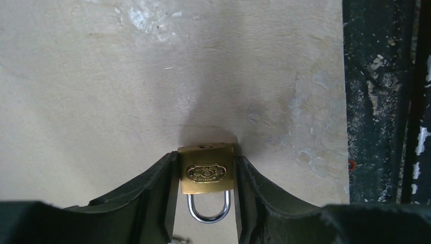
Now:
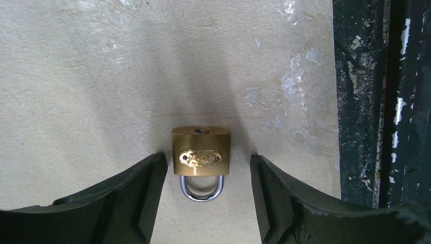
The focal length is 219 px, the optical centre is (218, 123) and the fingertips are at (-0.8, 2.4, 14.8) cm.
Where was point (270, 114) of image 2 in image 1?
[274, 132]
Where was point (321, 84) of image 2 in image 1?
[329, 106]
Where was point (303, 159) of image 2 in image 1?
[308, 178]
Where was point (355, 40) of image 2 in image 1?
[376, 60]
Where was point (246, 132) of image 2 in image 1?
[249, 147]
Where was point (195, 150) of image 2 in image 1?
[201, 165]
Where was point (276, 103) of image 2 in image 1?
[280, 122]
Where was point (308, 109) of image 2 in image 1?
[314, 130]
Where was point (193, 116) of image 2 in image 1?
[199, 128]
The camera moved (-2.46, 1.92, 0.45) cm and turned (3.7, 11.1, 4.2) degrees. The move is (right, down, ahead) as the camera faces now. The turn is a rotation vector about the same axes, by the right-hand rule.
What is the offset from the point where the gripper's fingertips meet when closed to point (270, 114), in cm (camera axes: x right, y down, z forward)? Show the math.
Same point in image 1: (274, 132)
Lens distortion: small
With the camera's turn undone = (274, 132) rotated by (-3.7, -11.1, -4.2) degrees = (232, 143)
Disparity in x = 232 - 270 = -38 px
Pixels from centre = 232 - 218 = 14 px
Depth = (focal length × move right - pixels from centre × move ahead) / disparity = (219 × (-2.46) - 14 × 0.45) / (-38) = (-538.74 - 6.3) / (-38) = -545.04 / (-38) = 14.3 cm
Right of the camera = (x - centre x) × depth / focal length = (270 - 218) × 14.3 / 219 = 3.4 cm
Down from the camera = (y - centre y) × depth / focal length = (114 - 123) × 14.3 / 219 = -0.6 cm
Offset = (right, down, depth) - fingertips = (3.4, -0.6, 14.3) - (-0.8, 2.4, 14.8) = (4.2, -3.0, -0.5) cm
Would closing now pinch that exact spot? no
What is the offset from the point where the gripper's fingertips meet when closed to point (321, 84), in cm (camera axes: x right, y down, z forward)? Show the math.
Same point in image 1: (329, 106)
Lens distortion: small
With the camera's turn undone = (329, 106) rotated by (-3.7, -11.1, -4.2) degrees = (279, 115)
Disparity in x = 279 - 321 = -42 px
Pixels from centre = 279 - 218 = 61 px
Depth = (focal length × move right - pixels from centre × move ahead) / disparity = (219 × (-2.46) - 61 × 0.45) / (-42) = (-538.74 - 27.45) / (-42) = -566.19 / (-42) = 13.5 cm
Right of the camera = (x - centre x) × depth / focal length = (321 - 218) × 13.5 / 219 = 6.3 cm
Down from the camera = (y - centre y) × depth / focal length = (84 - 123) × 13.5 / 219 = -2.4 cm
Offset = (right, down, depth) - fingertips = (6.3, -2.4, 13.5) - (-0.8, 2.4, 14.8) = (7.1, -4.8, -1.3) cm
Would closing now pinch that exact spot? no
